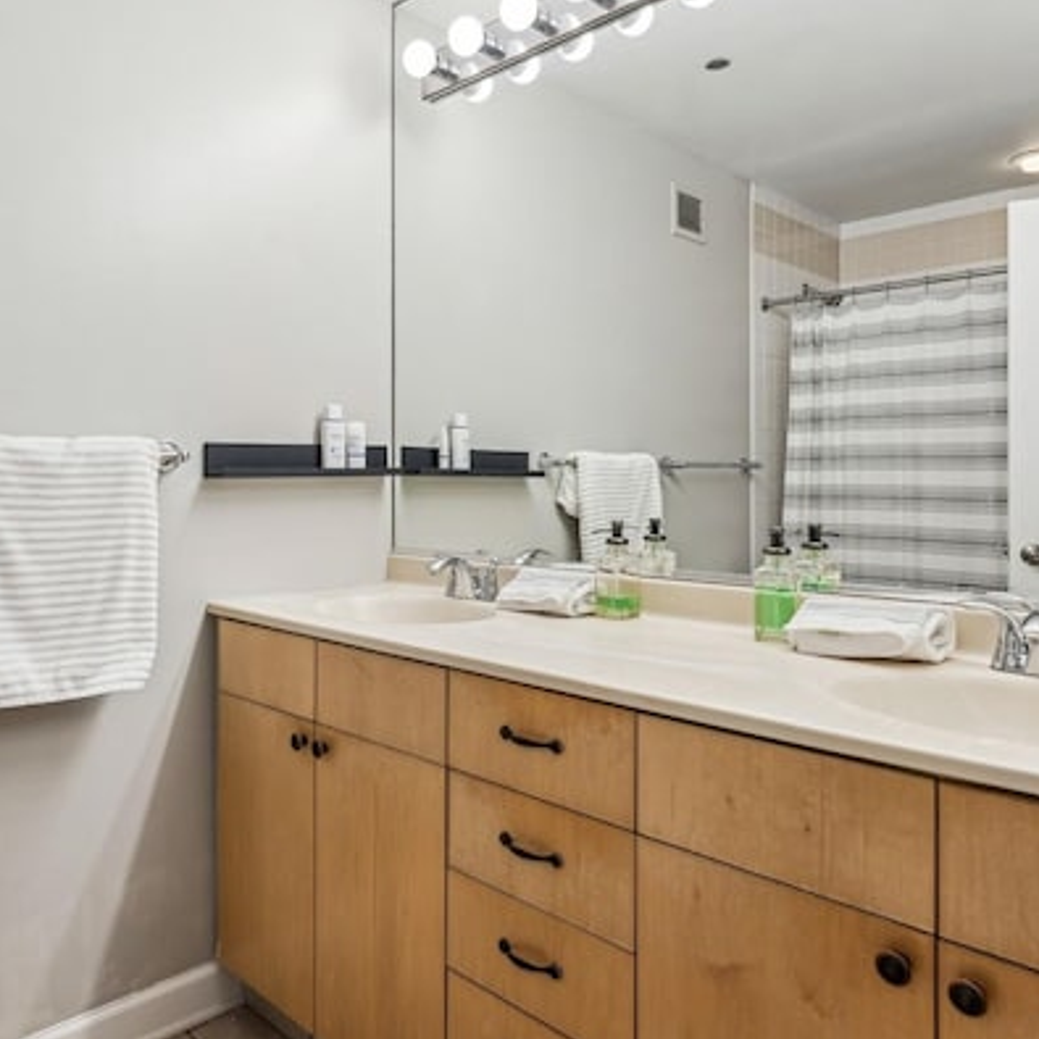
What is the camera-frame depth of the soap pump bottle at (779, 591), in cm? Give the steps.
Opposite edges: (776, 526), (776, 641)
True span across the line of sight ≈ 19.3 cm
Span in the image = 641 - 526 = 115 px
Focal length ≈ 860 px
Distance from the camera = focal length * true span / span in the image = 860 * 19.3 / 115 = 144.3 cm
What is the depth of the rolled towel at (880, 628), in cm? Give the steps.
Opposite edges: (787, 624), (956, 637)
True span across the line of sight ≈ 25.0 cm
Span in the image = sqrt((956 - 787)^2 + (637 - 624)^2) = 169 px
Distance from the camera = focal length * true span / span in the image = 860 * 25.0 / 169 = 127.2 cm
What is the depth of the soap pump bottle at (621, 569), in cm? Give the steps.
Opposite edges: (618, 520), (617, 619)
True span across the line of sight ≈ 19.7 cm
Span in the image = sqrt((618 - 617)^2 + (619 - 520)^2) = 99 px
Distance from the camera = focal length * true span / span in the image = 860 * 19.7 / 99 = 171.1 cm
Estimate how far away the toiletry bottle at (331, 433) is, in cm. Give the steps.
Opposite edges: (333, 403), (333, 470)
True span across the line of sight ≈ 15.4 cm
Span in the image = 470 - 403 = 67 px
Distance from the camera = focal length * true span / span in the image = 860 * 15.4 / 67 = 197.7 cm
